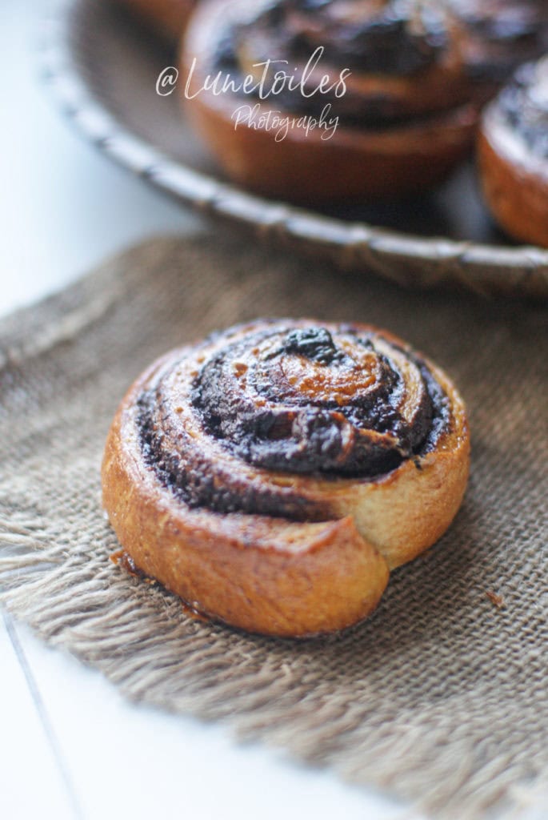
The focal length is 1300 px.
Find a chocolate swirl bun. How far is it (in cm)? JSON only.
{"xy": [284, 472], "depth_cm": 31.4}
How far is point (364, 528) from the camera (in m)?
0.315
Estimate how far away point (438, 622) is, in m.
0.322
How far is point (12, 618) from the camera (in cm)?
32.0
